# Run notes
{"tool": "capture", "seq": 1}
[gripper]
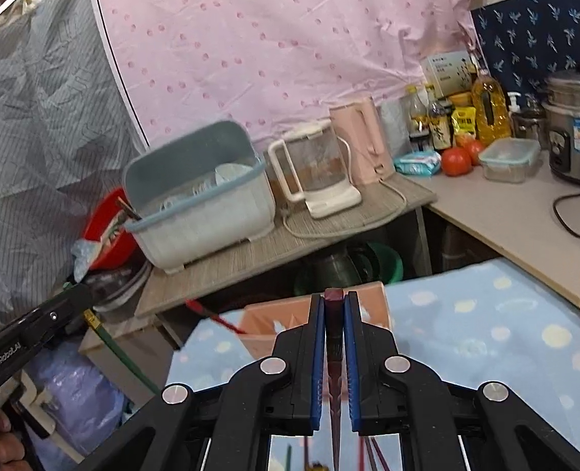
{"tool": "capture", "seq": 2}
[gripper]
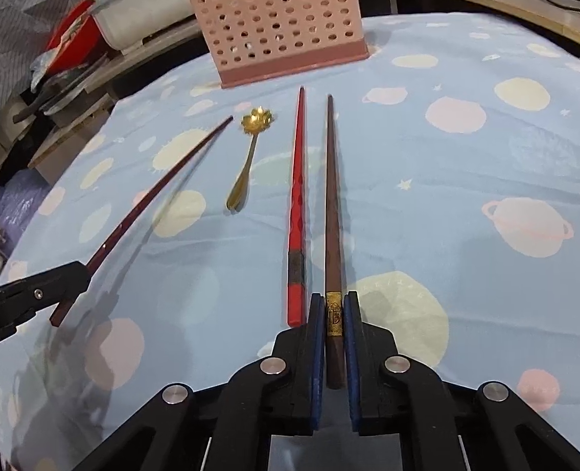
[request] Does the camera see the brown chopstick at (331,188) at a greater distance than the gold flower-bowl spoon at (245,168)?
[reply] Nope.
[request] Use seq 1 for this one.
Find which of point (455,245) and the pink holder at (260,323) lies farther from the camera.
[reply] Point (455,245).
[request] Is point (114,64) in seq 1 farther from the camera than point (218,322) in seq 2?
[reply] Yep.
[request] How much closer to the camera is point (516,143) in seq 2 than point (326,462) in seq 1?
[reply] 151 millimeters.
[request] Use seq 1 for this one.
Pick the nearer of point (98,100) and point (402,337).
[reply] Point (402,337).
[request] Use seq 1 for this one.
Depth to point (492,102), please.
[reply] 717 millimeters.
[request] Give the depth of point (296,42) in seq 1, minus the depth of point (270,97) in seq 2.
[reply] 560 millimeters.
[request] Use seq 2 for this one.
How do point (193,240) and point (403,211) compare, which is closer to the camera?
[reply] Point (403,211).
